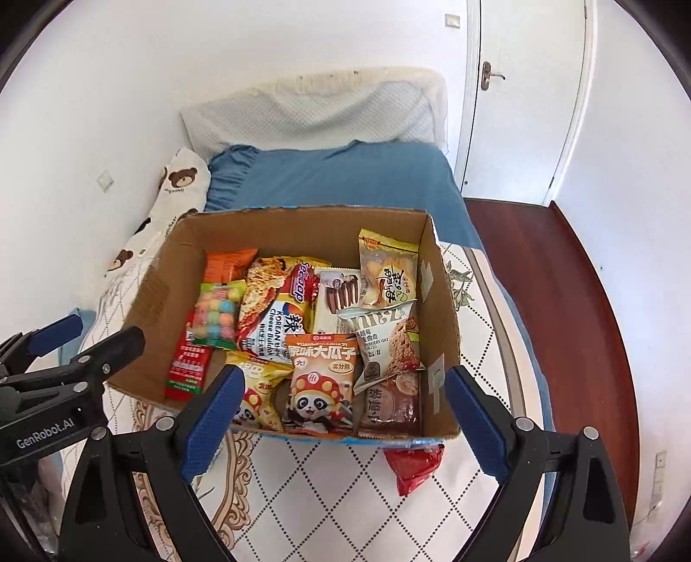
From this vantage point, how far off is the spot at column 159, row 255, in centimeters?
Answer:
28.0 centimetres.
Does the spot at column 189, row 116 sit beyond the 70 centimetres mark from the camera? Yes or no?
Answer:
Yes.
Pick the nearer of the spot at column 317, row 189 and the spot at column 536, row 234.
Answer:
The spot at column 317, row 189.
Estimate depth: the spot at column 331, row 86. Answer in centimeters.
Answer:
107.6 centimetres.
how far apart the spot at column 331, row 86 and the spot at column 275, row 201
Answer in centimeters.
Answer:
71.7 centimetres.
Which one is farther, camera-wise: the spot at column 292, row 417 or the spot at column 275, row 201?
Answer:
The spot at column 275, row 201.
